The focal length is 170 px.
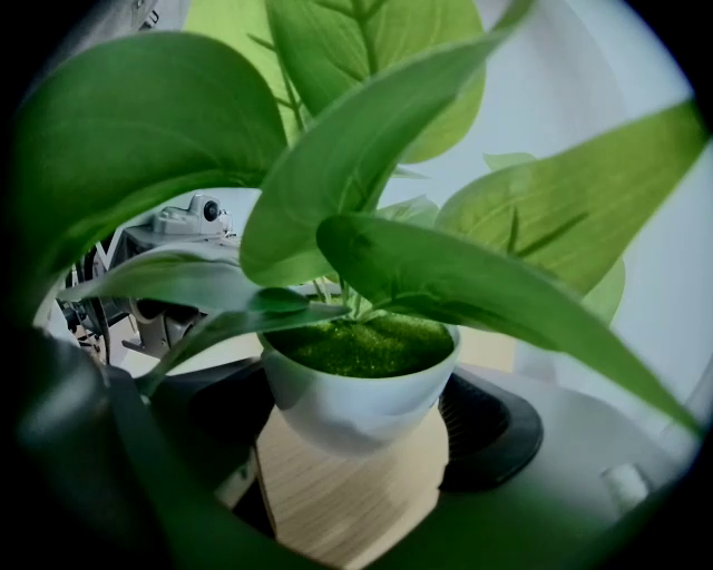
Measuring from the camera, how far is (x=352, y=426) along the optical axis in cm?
6.4

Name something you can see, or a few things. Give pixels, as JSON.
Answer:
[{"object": "small white pot", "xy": [360, 385]}]

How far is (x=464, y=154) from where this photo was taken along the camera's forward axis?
20.29 inches

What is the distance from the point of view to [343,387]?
55 millimetres

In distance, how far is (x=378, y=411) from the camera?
0.201ft

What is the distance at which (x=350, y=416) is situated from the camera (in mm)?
61
